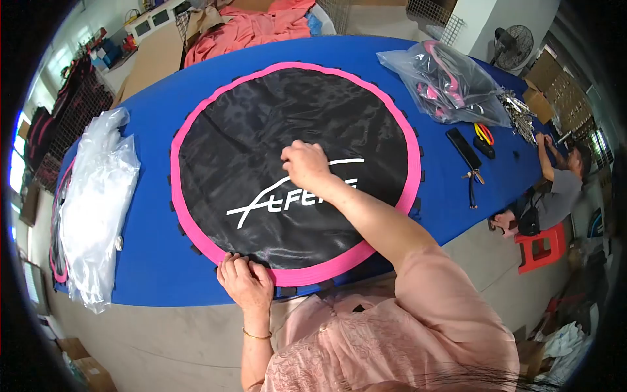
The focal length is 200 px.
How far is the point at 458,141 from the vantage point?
57.6cm

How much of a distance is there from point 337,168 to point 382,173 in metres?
0.116

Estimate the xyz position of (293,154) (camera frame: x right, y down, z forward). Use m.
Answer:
(-0.060, -0.086, 0.428)

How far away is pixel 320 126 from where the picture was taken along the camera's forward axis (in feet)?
1.846

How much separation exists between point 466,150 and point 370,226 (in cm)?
51.5

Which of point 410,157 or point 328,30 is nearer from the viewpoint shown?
point 410,157

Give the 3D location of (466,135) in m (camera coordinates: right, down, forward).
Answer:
(0.547, -0.222, 0.590)

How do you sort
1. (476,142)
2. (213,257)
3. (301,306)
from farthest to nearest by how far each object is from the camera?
(476,142) > (301,306) > (213,257)

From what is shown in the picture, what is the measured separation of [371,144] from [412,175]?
0.139m

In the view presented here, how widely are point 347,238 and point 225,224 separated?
28.5 centimetres

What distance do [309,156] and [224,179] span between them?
23.8 cm

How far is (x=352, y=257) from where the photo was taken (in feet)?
1.346

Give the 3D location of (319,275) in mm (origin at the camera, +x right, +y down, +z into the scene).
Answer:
(-4, 171, 401)

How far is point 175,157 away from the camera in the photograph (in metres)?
0.466

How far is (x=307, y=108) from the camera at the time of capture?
0.587m

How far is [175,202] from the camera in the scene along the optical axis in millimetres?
441

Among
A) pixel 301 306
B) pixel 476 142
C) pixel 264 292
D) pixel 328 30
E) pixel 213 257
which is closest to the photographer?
pixel 264 292

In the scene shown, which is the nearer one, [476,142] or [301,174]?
[301,174]

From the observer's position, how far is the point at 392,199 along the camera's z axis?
48.4cm

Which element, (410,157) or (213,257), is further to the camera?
(410,157)

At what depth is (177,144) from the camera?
18.54 inches

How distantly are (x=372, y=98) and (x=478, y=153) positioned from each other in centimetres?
44.5

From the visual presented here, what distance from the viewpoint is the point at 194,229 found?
419mm
